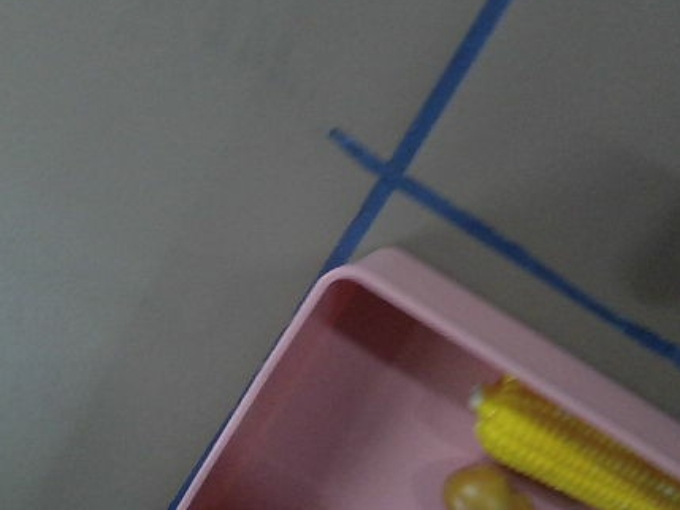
Q: Work out how far point (281, 46) is from the camera's viewpoint. Answer in a sentence.
A: I'd estimate 35.8 centimeters.
Q: camera to point (303, 57) distance pls
Answer in a sentence.
A: That's 35.7 centimeters.
Q: Quick sanity check: point (351, 468) more than 18 centimeters out from the camera?
A: Yes.
Q: From where this photo was taken, how far away is point (525, 84)? Tell me briefly.
A: About 34.2 centimeters.
